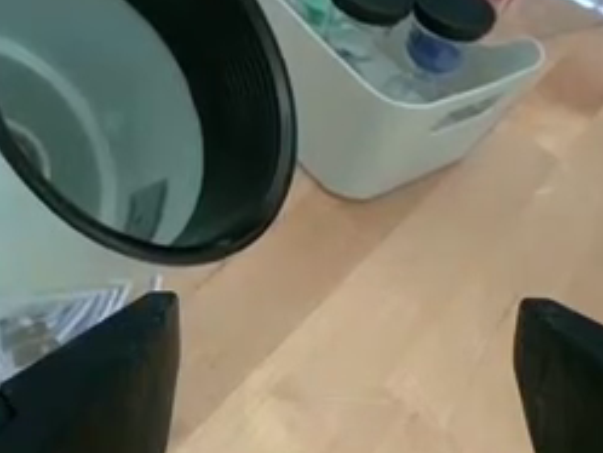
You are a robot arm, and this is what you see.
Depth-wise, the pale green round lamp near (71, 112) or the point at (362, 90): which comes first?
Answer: The pale green round lamp near (71, 112)
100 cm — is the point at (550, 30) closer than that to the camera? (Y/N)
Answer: Y
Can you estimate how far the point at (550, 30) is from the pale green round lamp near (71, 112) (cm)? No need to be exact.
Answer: Roughly 47 cm
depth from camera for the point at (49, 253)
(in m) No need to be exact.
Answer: Roughly 0.20 m
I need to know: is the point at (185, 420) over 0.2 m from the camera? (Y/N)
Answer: Y
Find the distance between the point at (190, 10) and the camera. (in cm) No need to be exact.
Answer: Roughly 25 cm
